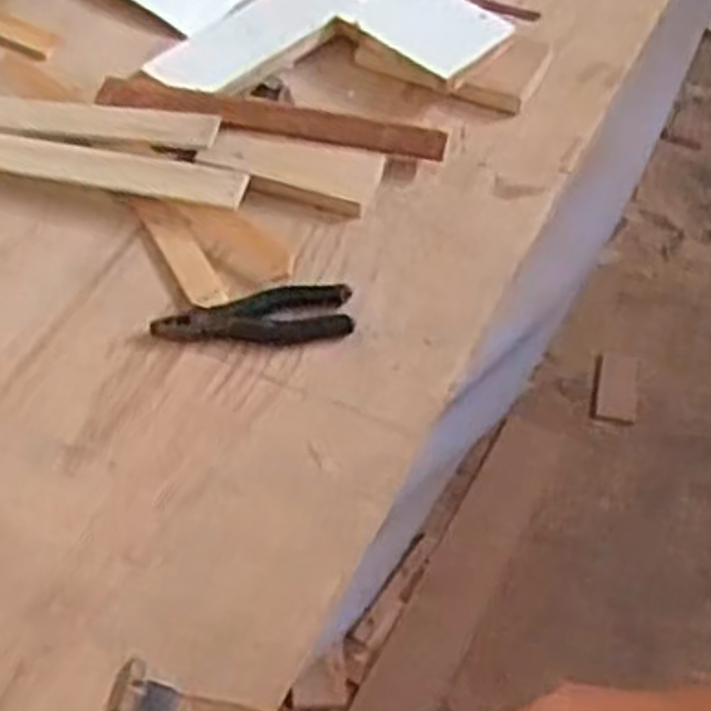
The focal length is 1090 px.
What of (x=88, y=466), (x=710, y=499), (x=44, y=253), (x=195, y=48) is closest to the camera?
(x=88, y=466)

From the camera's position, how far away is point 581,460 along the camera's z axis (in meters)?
1.597

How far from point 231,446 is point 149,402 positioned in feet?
0.245

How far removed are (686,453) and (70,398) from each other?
1.070 metres

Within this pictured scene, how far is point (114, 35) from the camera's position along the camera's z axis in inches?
40.55

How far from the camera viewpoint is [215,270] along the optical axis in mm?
852

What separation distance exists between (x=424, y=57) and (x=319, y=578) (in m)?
0.491

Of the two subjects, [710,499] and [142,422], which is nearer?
[142,422]

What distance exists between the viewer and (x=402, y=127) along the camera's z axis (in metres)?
0.922

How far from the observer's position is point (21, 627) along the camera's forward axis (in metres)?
0.688

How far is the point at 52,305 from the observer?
856mm

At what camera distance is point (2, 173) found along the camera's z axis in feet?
2.985

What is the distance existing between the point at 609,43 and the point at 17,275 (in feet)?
1.907

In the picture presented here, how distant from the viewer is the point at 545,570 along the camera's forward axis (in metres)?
1.509

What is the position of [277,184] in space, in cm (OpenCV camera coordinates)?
(-6.2, -13.8, 88.5)

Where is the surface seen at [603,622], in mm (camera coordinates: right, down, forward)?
(339, 363, 1473)

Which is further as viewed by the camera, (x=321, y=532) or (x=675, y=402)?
(x=675, y=402)

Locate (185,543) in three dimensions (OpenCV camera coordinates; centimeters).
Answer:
(-10.9, 12.2, 71.2)

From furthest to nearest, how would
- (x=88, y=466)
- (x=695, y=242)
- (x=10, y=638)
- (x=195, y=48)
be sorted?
(x=695, y=242)
(x=195, y=48)
(x=88, y=466)
(x=10, y=638)

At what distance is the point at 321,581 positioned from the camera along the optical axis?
68.7 centimetres

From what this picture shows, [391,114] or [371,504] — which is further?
[391,114]

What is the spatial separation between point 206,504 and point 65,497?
96 millimetres

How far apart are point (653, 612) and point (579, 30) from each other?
32.38 inches
